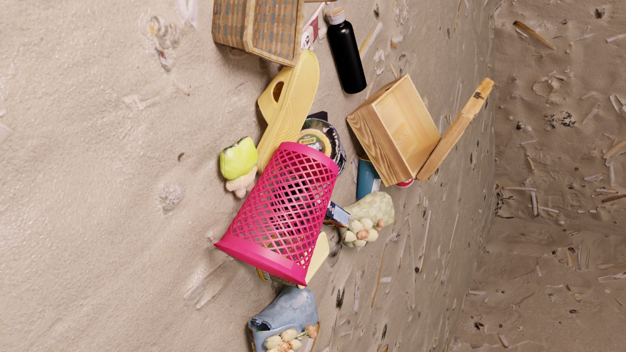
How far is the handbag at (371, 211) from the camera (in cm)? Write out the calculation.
Opposite edges: (343, 208), (394, 208)
Actual size across the line of sight ≈ 14.0 cm
Size in the image = 394 - 343 = 51 px
Focal length ≈ 450 px
Depth = focal length * actual size / size in the image = 450 * 14.0 / 51 = 123.5 cm
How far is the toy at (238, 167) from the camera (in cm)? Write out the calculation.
Opposite edges: (241, 138), (240, 198)
Actual size across the line of sight ≈ 11.3 cm
Size in the image = sqrt((241 - 240)^2 + (198 - 138)^2) = 60 px
Depth = focal length * actual size / size in the image = 450 * 11.3 / 60 = 84.8 cm
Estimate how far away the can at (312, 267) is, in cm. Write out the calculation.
Opposite edges: (260, 278), (328, 239)
Actual size across the line of sight ≈ 17.0 cm
Size in the image = sqrt((328 - 260)^2 + (278 - 239)^2) = 78 px
Depth = focal length * actual size / size in the image = 450 * 17.0 / 78 = 98.1 cm
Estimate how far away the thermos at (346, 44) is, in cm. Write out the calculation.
Opposite edges: (333, 7), (355, 94)
Actual size across the line of sight ≈ 21.8 cm
Size in the image = sqrt((355 - 333)^2 + (94 - 7)^2) = 90 px
Depth = focal length * actual size / size in the image = 450 * 21.8 / 90 = 109.0 cm
